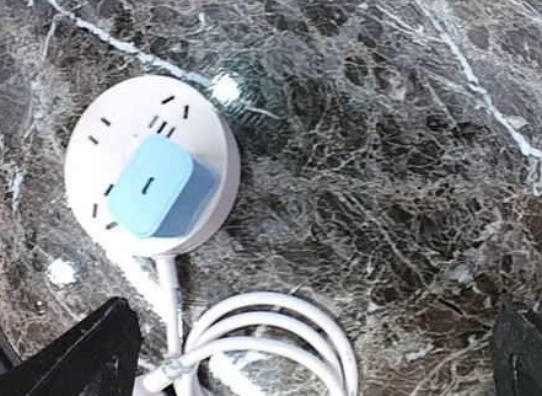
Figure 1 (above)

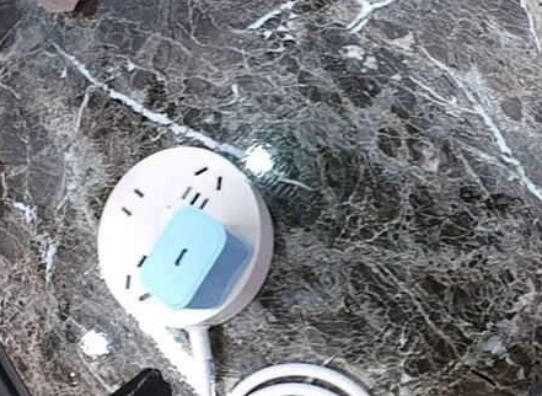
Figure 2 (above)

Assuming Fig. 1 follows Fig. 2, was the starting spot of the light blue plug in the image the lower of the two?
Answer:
yes
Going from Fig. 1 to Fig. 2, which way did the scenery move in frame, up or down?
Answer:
down
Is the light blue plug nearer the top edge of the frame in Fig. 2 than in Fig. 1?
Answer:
no
